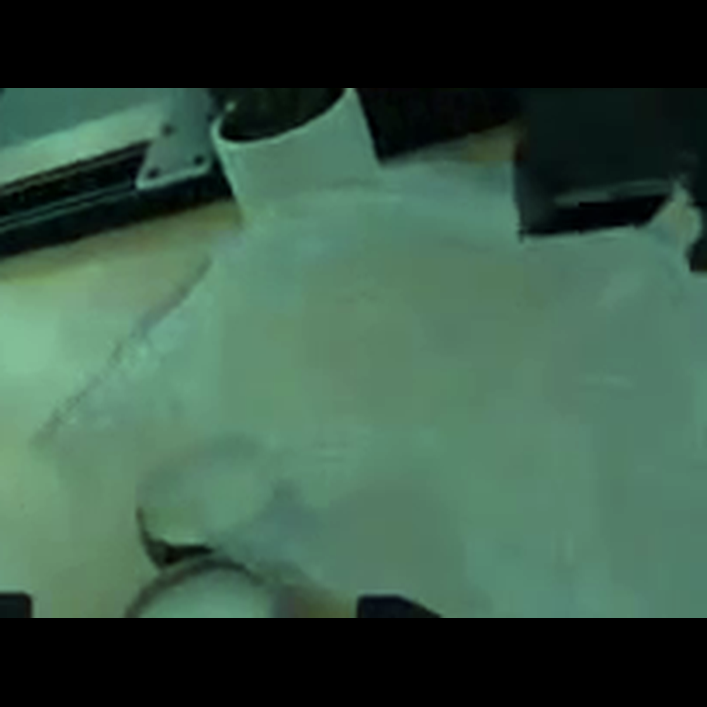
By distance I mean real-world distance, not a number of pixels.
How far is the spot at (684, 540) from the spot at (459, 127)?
32.9 cm
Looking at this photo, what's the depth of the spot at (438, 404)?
49.0 cm
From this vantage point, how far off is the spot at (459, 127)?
66.7 cm
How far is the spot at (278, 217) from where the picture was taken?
60.1 cm
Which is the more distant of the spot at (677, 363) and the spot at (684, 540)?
The spot at (677, 363)
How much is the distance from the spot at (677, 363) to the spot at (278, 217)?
22.0 cm
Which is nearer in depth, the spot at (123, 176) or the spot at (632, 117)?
The spot at (632, 117)
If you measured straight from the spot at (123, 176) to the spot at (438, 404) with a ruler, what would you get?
33.4 cm
